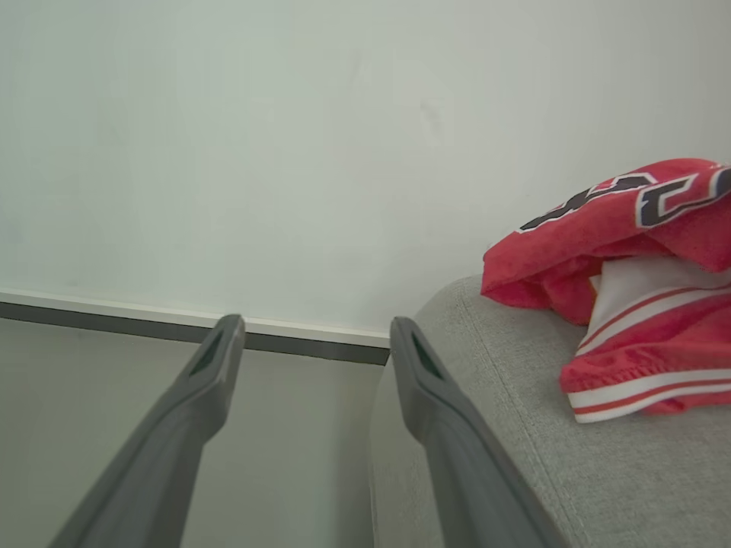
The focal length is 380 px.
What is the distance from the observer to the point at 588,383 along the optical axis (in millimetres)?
188

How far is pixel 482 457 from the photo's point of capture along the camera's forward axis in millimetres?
68

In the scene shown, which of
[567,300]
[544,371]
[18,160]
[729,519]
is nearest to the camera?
[729,519]

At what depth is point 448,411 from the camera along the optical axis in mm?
78

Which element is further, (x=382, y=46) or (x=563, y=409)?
(x=382, y=46)

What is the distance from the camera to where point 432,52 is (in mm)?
473

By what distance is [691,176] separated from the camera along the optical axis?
0.558ft

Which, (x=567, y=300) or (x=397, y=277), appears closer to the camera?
(x=567, y=300)

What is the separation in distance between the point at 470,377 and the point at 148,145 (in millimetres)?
515

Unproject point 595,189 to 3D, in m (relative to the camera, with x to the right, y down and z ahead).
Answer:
(0.130, -0.048, 0.230)

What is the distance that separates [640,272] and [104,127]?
61.4 cm

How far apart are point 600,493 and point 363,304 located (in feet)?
1.61

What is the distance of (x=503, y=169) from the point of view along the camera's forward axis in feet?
1.78

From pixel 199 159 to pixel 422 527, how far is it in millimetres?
512

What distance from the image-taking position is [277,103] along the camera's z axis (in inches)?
19.33

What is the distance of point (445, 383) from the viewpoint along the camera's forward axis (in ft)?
0.28

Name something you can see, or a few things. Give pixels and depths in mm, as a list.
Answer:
- seat [596,471]: 174 mm

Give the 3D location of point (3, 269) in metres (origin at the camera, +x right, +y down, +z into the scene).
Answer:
(-0.641, -0.011, 0.584)
